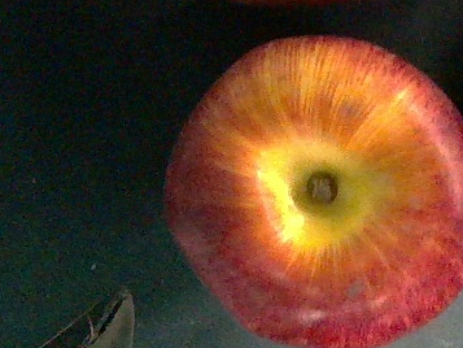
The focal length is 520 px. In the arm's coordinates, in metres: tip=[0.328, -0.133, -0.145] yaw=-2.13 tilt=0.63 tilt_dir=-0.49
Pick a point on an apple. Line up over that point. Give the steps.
Apple: pixel (327, 190)
Going straight down, the gripper lands at: (341, 306)
Error right in the image ≈ -0.003 m
Error up in the image ≈ 0.024 m
Image right, in the arm's axes = (cos(yaw), sin(yaw)) = (cos(-2.13), sin(-2.13)) = (-0.531, -0.848)
Image up, in the arm's axes = (-sin(yaw), cos(yaw)) = (0.848, -0.531)
Move = error right * image right + error up * image up = -0.003 * (-0.531, -0.848) + 0.024 * (0.848, -0.531) = (0.022, -0.010) m
New position = tip + move = (0.328, -0.133) + (0.022, -0.010) = (0.350, -0.143) m
Length of the move = sqrt(0.022^2 + (-0.010)^2) = 0.024 m
Lined up to begin with (within 0.02 m)? 0.024 >= 0.02, so no
